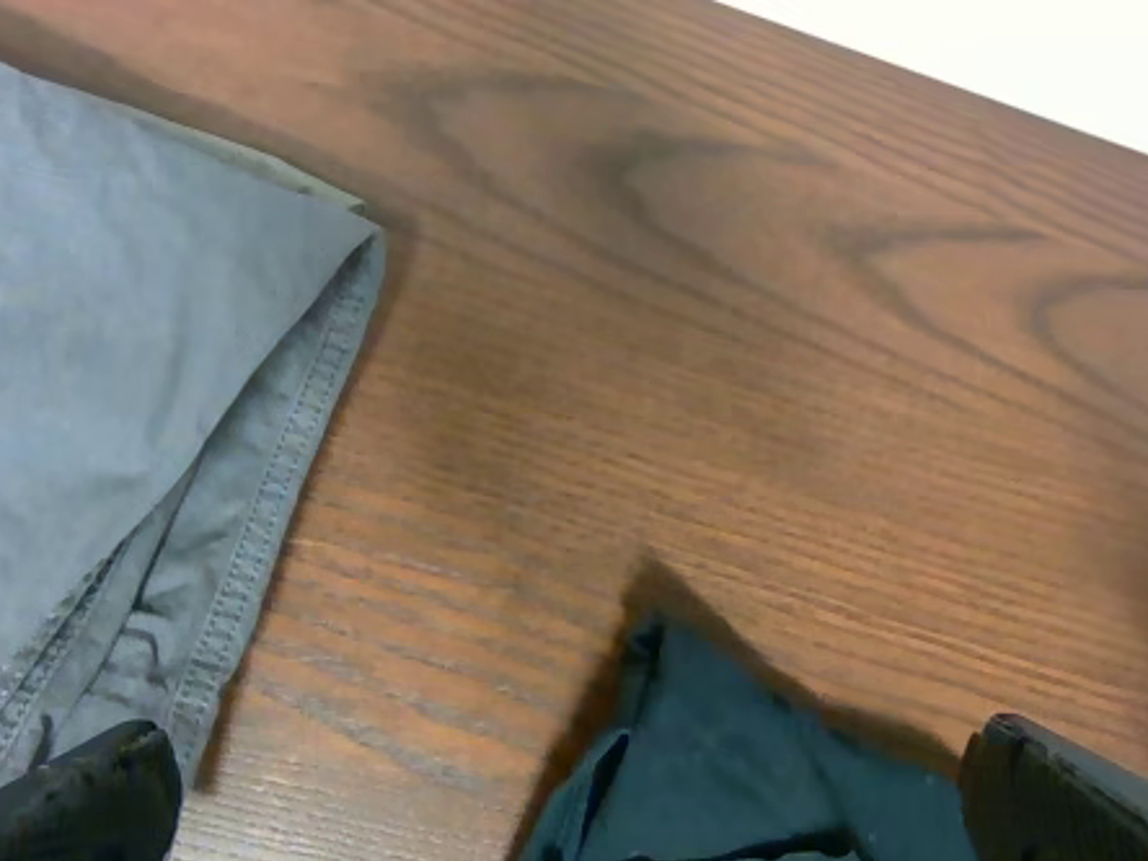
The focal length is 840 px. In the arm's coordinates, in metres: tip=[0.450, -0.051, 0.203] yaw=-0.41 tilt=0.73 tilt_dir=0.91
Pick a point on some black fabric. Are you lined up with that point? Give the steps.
Black fabric: at (730, 823)
Spot straight below the gripper: (441, 703)
Error right in the picture ≈ 0.103 m
Error up in the picture ≈ -0.041 m
Picture right, in the arm's axes = (cos(yaw), sin(yaw)) = (cos(-0.41), sin(-0.41)) = (0.917, -0.399)
Picture up, in the arm's axes = (-sin(yaw), cos(yaw)) = (0.399, 0.917)
Move = error right × picture right + error up × picture up = 0.103 × (0.917, -0.399) + (-0.041) × (0.399, 0.917) = (0.078, -0.079) m
New position = tip + move = (0.450, -0.051) + (0.078, -0.079) = (0.528, -0.130) m
Length of the move = √(0.078² + (-0.079)²) = 0.111 m
Lined up (within 0.02 m)? 0.111 ≥ 0.02, so no
